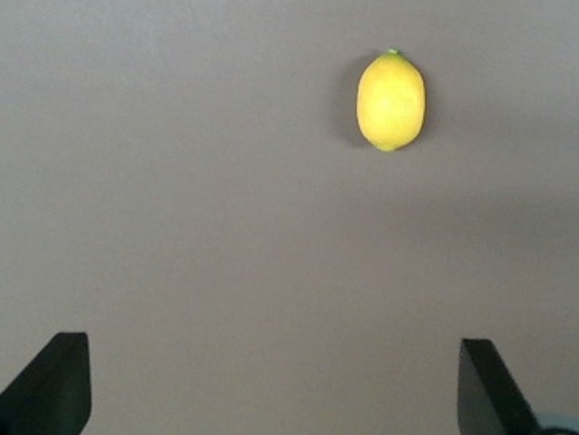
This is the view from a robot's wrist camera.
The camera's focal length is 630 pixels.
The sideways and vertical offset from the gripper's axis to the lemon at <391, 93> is 77 millimetres to the right and 62 millimetres up.
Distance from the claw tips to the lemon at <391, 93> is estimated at 411 millimetres.
